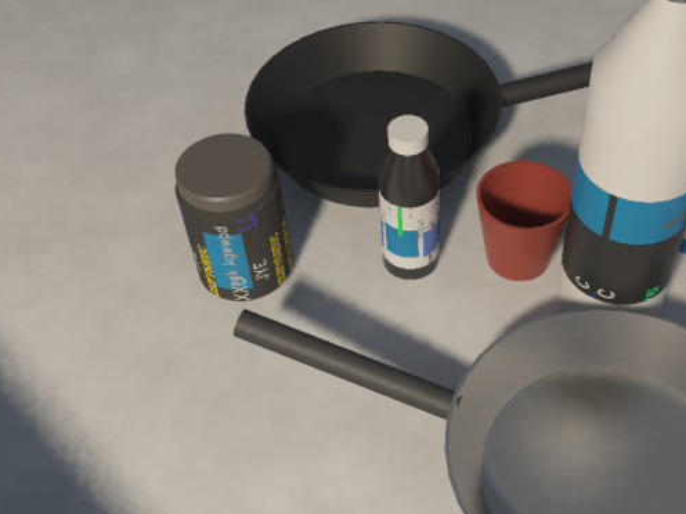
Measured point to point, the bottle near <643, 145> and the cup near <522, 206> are 21.4 centimetres apart.
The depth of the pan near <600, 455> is 69.8 centimetres.
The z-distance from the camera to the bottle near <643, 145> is 61.7 centimetres.
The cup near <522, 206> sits 82.4 centimetres from the camera.
